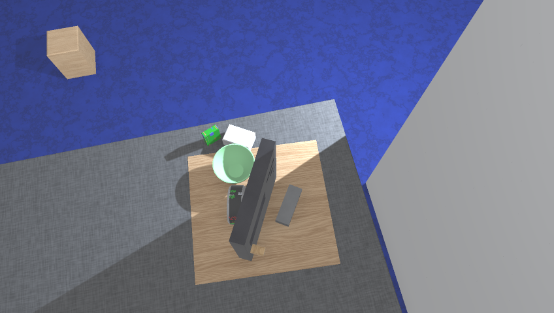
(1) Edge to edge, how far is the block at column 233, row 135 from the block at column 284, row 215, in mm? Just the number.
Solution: 125
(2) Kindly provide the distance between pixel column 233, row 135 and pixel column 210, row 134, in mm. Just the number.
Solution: 55
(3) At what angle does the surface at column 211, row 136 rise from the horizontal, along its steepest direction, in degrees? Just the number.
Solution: 89
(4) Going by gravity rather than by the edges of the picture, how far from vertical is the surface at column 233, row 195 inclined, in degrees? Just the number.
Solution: 79
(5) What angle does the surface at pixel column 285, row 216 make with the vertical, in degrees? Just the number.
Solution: 90
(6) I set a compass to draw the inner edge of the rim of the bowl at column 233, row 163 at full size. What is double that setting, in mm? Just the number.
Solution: 91
